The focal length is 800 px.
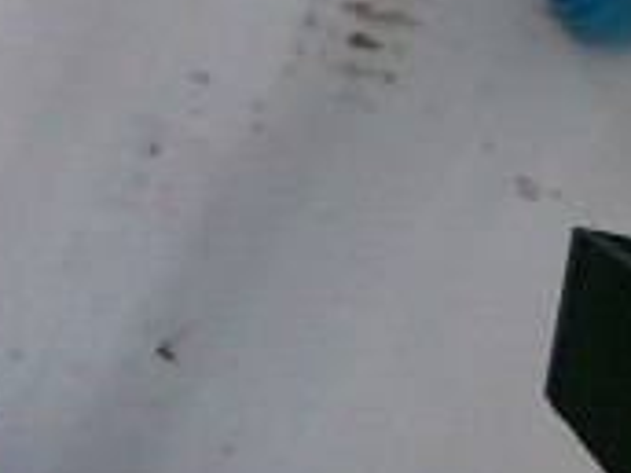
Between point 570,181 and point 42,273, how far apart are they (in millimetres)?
197

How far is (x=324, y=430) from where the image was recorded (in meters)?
0.294

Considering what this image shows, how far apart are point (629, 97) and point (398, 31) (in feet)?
0.281

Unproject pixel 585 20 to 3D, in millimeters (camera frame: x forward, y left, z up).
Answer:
(288, -89, 73)

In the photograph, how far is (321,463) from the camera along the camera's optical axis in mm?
293

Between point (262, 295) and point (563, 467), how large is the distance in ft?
0.407

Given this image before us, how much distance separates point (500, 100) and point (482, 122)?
0.034ft

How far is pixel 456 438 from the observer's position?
0.297m

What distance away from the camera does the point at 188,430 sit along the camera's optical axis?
290mm

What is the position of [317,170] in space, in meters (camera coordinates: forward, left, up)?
(0.298, 0.000, 0.024)

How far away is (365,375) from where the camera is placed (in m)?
0.296

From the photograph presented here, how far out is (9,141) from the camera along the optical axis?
0.958ft

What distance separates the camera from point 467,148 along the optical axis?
302 millimetres

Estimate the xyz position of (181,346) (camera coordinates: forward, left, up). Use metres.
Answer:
(0.292, 0.050, -0.041)

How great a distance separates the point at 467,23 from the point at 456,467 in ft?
0.530

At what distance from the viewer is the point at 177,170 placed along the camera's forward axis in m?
0.295

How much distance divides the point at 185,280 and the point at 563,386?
0.189 metres

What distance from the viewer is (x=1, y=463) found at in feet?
0.936
